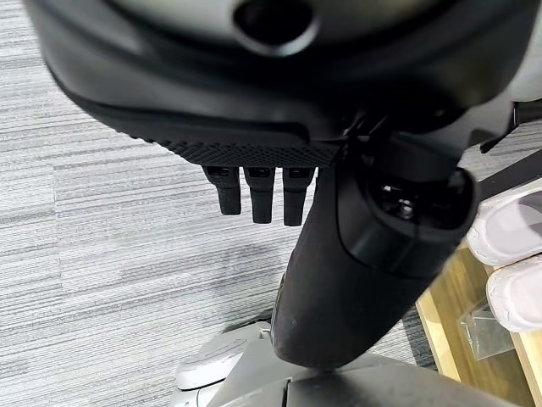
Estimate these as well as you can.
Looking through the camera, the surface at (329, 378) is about 3.8in away.
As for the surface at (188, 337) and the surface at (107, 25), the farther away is the surface at (188, 337).
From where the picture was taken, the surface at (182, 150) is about 3.1in away.
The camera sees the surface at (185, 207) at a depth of 21.4in.
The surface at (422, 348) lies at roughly 21.8in from the camera.
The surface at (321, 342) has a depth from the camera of 3.2in.
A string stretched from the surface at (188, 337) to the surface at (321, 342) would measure 19.8in.
